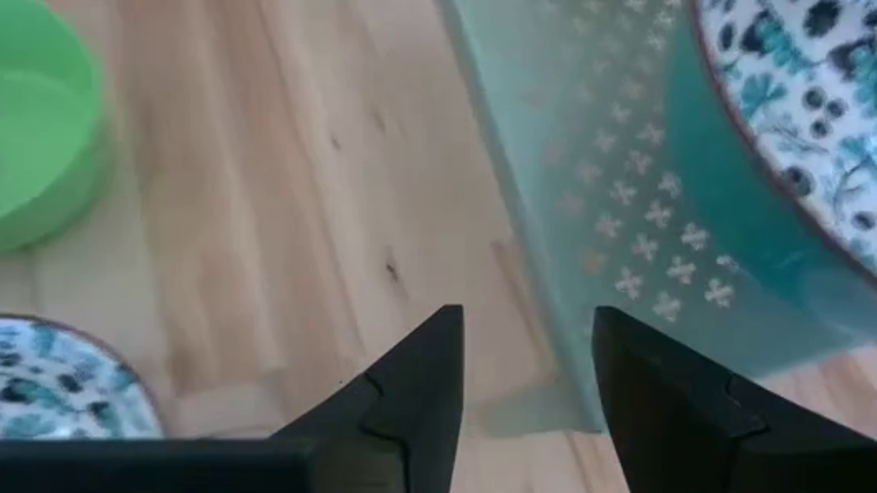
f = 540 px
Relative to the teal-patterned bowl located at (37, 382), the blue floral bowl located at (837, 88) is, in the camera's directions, 10.1 inches right, 3.7 inches up and 1.5 inches back.
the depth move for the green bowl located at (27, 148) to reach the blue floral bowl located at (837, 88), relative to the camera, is closer
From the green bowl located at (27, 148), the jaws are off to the right as seen in the photo.
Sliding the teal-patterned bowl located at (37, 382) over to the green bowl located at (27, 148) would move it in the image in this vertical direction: up.
